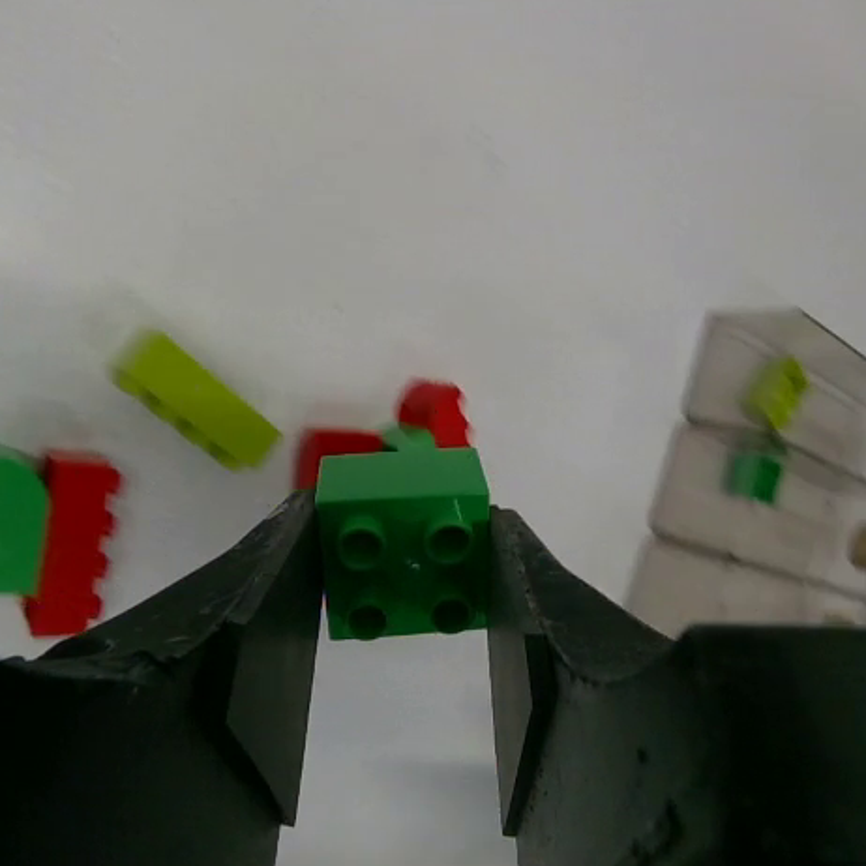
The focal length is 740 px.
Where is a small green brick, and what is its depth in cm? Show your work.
Location: (12, 503)
Edges: (2, 593), (19, 452)
Size in the image = √((19 − 2)² + (593 − 452)²) = 142 px
True size ≈ 4.8 cm
Depth = focal length × true size ÷ size in the image = 740 × 4.8 ÷ 142 = 25.0 cm
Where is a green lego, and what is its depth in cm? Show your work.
Location: (403, 514)
Edges: (398, 451), (411, 633)
Size in the image = √((411 − 398)² + (633 − 451)²) = 182 px
True size ≈ 3.5 cm
Depth = focal length × true size ÷ size in the image = 740 × 3.5 ÷ 182 = 14.2 cm
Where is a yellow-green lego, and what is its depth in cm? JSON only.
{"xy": [775, 396], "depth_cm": 51.0}
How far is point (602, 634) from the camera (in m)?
0.08
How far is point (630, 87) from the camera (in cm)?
42.1
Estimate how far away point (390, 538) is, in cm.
13.6
